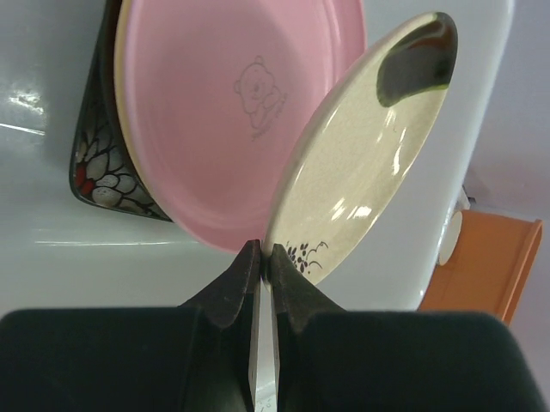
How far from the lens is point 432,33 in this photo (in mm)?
140

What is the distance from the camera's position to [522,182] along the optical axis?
0.72 metres

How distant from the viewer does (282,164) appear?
0.24 metres

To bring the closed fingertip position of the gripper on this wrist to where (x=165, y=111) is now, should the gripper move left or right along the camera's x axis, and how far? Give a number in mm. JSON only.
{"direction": "left", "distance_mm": 47}

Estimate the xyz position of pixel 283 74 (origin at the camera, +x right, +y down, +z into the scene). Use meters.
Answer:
(0.010, -0.087, 0.217)

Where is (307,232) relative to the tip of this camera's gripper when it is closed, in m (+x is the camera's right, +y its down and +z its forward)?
(0.023, -0.005, 0.037)

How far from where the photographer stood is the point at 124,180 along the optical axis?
0.632ft

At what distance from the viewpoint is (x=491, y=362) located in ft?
0.10

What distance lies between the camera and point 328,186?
18.0 centimetres

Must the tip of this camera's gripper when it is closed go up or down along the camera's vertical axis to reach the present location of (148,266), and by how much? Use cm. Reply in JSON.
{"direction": "down", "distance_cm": 2.3}

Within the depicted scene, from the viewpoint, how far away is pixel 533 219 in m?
0.87

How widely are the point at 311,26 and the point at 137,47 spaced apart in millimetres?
126

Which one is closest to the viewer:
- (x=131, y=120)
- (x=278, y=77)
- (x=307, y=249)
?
(x=131, y=120)

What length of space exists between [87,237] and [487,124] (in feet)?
2.02

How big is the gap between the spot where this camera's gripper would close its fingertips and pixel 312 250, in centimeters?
5.5

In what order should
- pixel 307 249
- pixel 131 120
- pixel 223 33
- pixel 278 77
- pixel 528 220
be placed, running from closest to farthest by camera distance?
pixel 131 120 < pixel 223 33 < pixel 307 249 < pixel 278 77 < pixel 528 220

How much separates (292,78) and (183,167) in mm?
100

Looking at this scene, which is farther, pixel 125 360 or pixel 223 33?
pixel 223 33

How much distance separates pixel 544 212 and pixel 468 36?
761 millimetres

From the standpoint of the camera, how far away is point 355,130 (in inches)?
6.56

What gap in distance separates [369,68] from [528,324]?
957 millimetres

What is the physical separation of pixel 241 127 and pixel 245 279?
0.13m

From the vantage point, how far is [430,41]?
146 millimetres

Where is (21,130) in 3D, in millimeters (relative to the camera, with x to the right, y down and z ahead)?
(-124, -40, 166)

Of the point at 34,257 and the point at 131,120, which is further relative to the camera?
the point at 34,257

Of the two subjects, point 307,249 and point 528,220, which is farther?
point 528,220

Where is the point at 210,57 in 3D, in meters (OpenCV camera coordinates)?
(-0.029, -0.077, 0.170)
